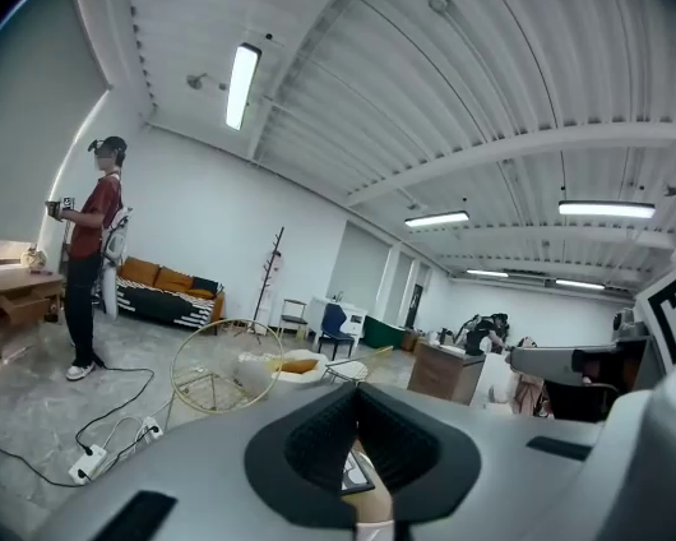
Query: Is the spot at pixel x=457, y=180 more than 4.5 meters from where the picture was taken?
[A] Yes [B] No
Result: [B]
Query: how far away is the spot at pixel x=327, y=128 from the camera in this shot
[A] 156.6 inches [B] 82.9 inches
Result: [B]
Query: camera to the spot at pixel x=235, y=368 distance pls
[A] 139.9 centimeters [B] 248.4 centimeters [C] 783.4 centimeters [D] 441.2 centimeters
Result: [A]
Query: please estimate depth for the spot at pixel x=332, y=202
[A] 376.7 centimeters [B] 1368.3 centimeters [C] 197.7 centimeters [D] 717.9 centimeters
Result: [A]
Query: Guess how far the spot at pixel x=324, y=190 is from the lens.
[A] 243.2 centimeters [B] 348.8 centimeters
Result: [B]
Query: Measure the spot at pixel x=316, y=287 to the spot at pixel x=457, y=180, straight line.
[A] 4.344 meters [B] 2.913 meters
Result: [B]
